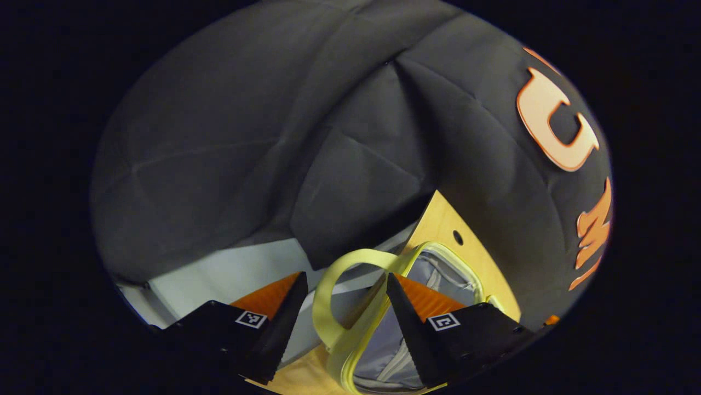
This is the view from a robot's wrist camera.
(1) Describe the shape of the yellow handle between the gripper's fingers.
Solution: It is a curved loop, like an arch.
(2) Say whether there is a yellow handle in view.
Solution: Yes, there is a yellow handle in view.
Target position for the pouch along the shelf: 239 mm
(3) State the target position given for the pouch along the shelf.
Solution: The target position for the pouch is 239 mm.
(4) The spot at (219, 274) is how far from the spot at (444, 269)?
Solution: around 0.869m
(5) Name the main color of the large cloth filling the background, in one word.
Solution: Black
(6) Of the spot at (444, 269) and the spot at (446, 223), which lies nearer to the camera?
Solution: the spot at (444, 269)
